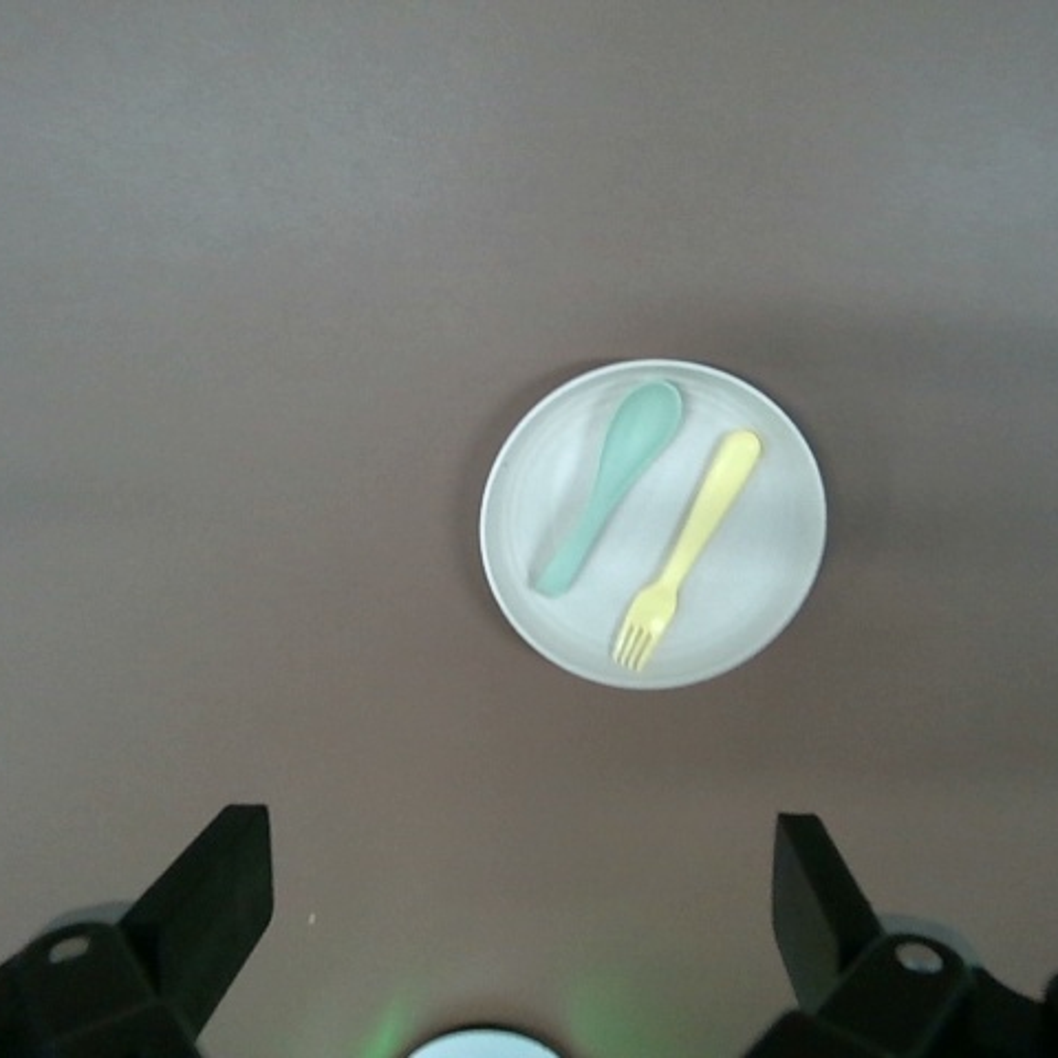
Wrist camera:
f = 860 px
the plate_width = 202 mm
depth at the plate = 514 mm
